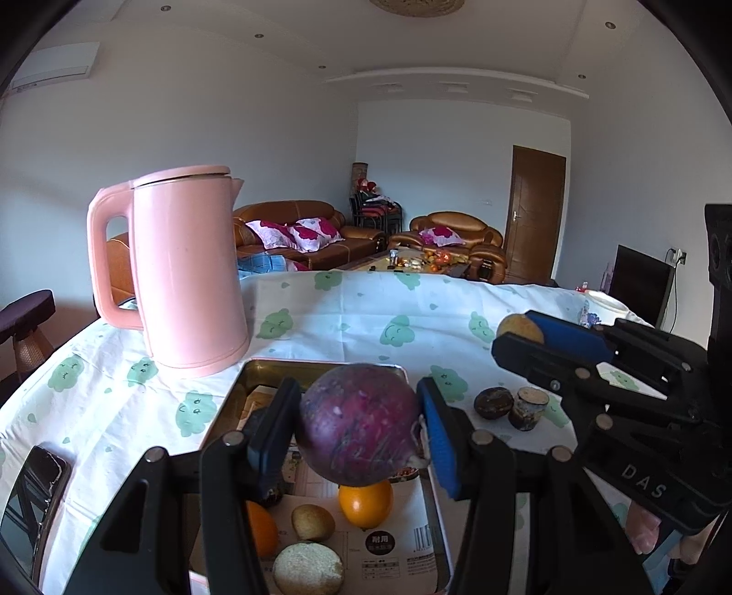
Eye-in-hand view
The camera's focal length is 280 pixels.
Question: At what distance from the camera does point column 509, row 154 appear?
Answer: The depth is 3.3 meters.

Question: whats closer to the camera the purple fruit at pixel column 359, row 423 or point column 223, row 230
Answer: The purple fruit at pixel column 359, row 423, it seems.

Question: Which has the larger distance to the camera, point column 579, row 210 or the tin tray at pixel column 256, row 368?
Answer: Point column 579, row 210 is farther.

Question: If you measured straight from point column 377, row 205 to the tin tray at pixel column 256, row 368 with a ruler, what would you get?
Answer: Best guess: 4.1 meters.

